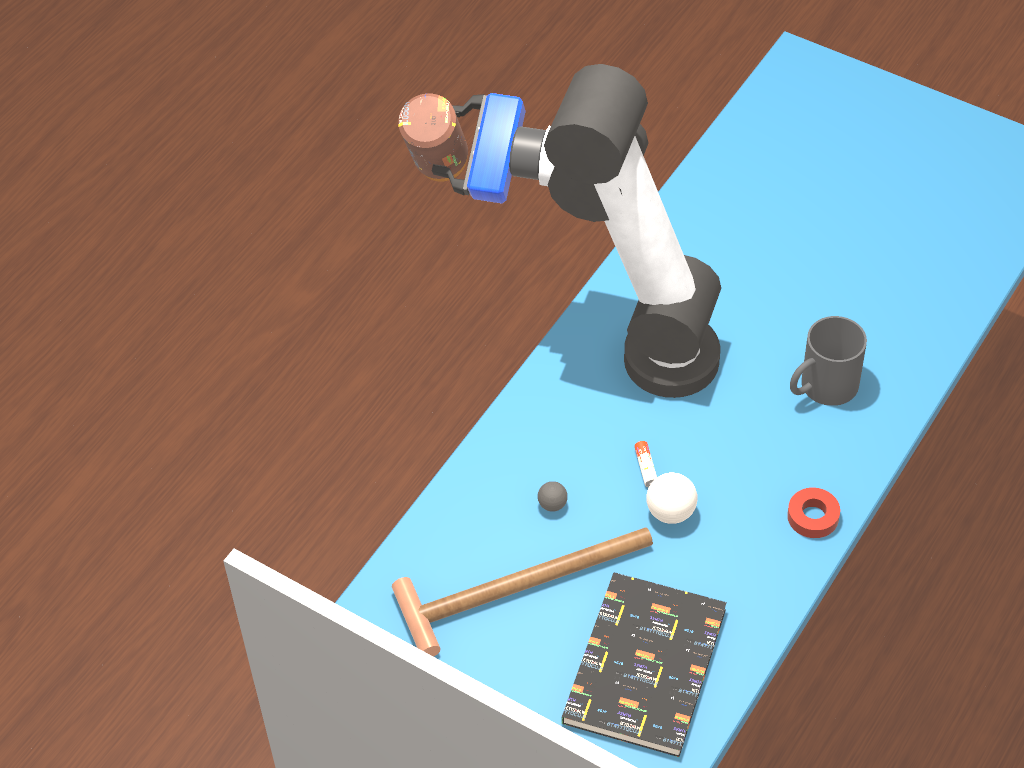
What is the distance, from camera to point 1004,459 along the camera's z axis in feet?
12.377

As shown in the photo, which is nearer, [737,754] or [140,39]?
[737,754]

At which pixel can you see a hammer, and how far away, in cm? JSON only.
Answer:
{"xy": [505, 586], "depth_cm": 265.0}

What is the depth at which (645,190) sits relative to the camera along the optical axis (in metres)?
2.622

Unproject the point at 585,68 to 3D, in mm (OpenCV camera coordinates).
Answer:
(92, -393, 2579)

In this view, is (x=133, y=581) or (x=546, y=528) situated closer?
(x=546, y=528)

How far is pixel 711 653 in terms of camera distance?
8.555 feet

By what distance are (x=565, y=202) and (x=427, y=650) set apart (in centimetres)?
59.6

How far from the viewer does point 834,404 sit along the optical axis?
2839mm

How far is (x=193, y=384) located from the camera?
3.928 metres

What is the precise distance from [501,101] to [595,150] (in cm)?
20.1

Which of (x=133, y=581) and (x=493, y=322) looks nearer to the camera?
(x=133, y=581)

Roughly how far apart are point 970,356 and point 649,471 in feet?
1.651

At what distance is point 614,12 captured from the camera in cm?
452.8

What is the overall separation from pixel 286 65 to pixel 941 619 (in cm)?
186.3

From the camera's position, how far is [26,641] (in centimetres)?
359.3

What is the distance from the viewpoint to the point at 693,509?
2.701 metres

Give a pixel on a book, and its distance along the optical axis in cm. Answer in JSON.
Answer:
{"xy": [645, 664], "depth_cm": 258.1}

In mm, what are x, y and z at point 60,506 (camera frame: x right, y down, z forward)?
(-821, 223, 3765)
